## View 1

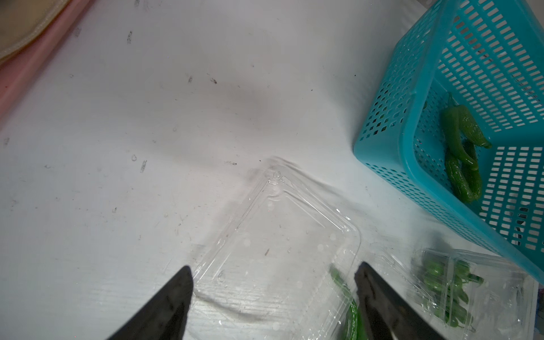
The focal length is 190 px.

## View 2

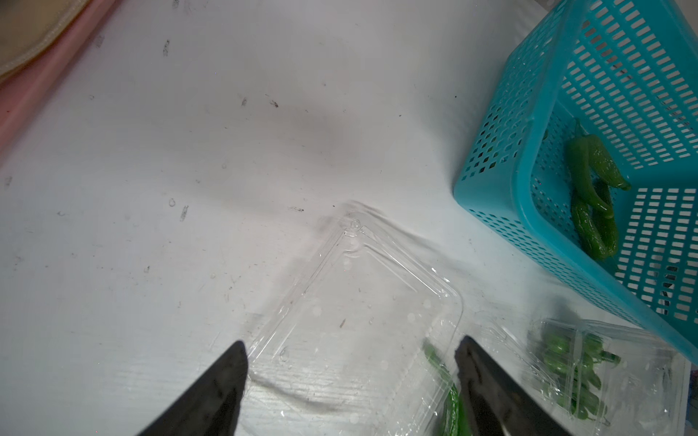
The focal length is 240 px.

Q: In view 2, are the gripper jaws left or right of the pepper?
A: left
